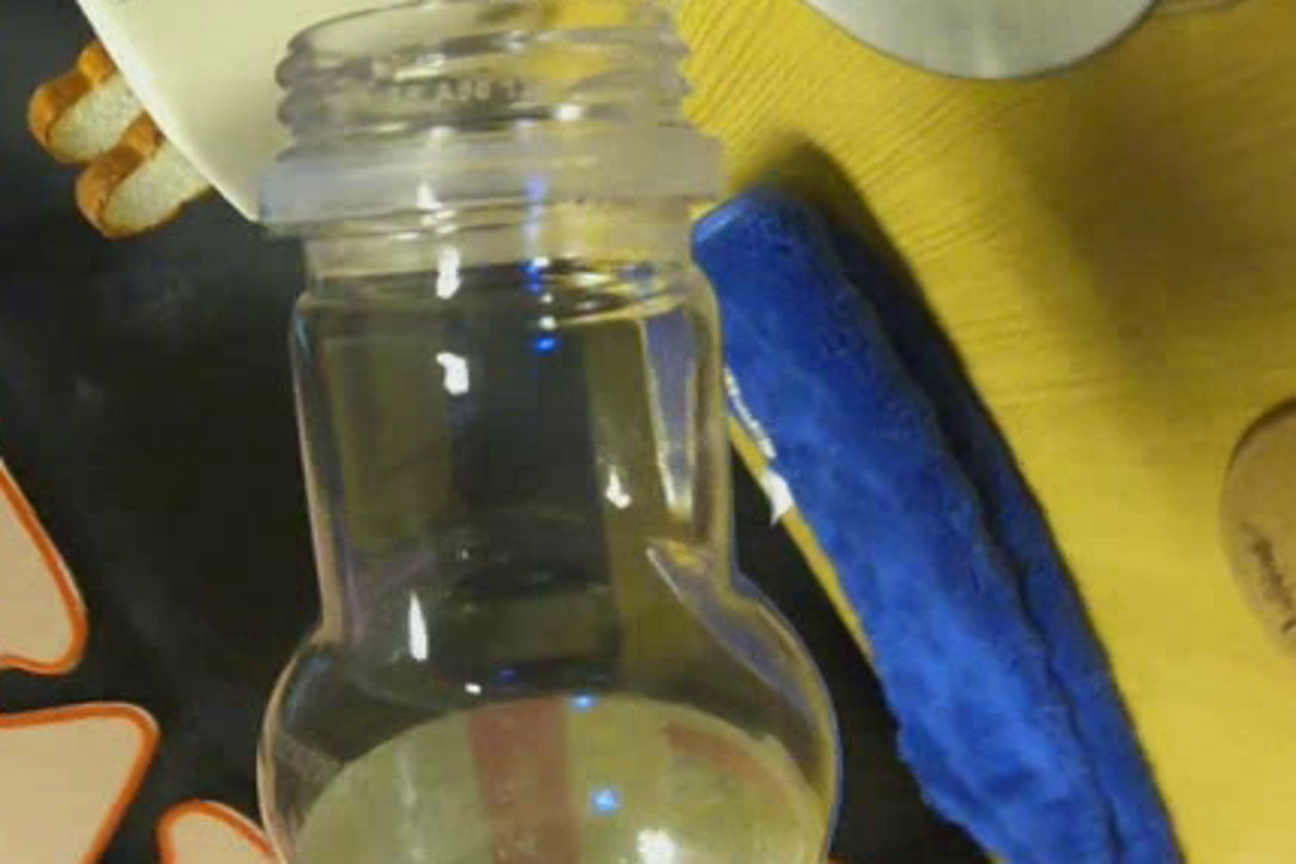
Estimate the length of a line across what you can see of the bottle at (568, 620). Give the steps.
True span ≈ 4.5 cm
Edges: (318, 620), (783, 620)
Apparent span = 783 − 318 = 465 px
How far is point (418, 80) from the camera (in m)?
0.071
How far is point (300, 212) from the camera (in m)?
0.076
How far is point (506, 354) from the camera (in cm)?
7.7
